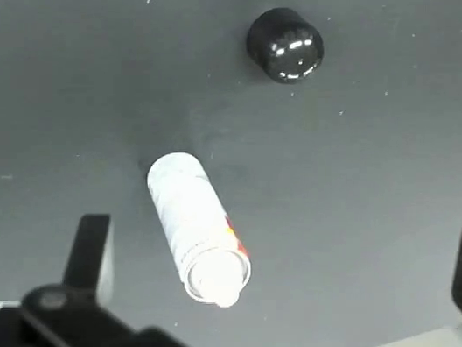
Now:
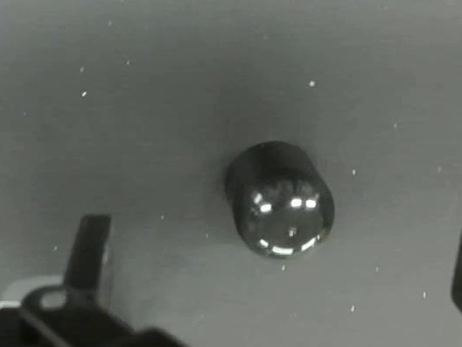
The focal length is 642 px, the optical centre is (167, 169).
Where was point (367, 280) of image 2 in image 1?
[348, 92]
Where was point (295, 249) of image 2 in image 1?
[300, 75]
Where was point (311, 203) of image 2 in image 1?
[308, 42]
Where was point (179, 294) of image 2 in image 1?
[226, 127]
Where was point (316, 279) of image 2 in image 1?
[314, 98]
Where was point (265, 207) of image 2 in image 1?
[280, 51]
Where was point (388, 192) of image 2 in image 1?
[353, 28]
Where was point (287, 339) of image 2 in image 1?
[301, 144]
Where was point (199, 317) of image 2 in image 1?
[242, 141]
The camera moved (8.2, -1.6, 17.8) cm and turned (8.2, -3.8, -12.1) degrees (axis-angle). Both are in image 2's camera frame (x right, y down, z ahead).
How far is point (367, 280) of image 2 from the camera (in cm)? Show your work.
In image 1: (348, 92)
Lens distortion: small
With the camera's turn undone = (348, 92) rotated by (-8.2, 3.8, 12.1) degrees = (397, 228)
Shift in y = 228 - 280 = -52 px
Pixels from centre = 228 - 169 = 59 px
Depth = (focal length × move down - pixels from centre × move ahead) / shift = (642 × (-1.6) - 59 × 17.8) / (-52) = (-1027.2 - 1050.2) / (-52) = -2077.4 / (-52) = 40.0 cm
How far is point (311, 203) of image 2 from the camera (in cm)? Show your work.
In image 1: (308, 42)
Lens distortion: small
With the camera's turn undone = (308, 42) rotated by (-8.2, 3.8, 12.1) degrees = (365, 170)
Shift in x = 365 - 311 = 54 px
Pixels from centre = 365 - 167 = 198 px
Depth = (focal length × move right - pixels from centre × move ahead) / shift = (642 × 8.2 - 198 × 17.8) / 54 = (5264.4 - 3524.4) / 54 = 1740 / 54 = 32.2 cm
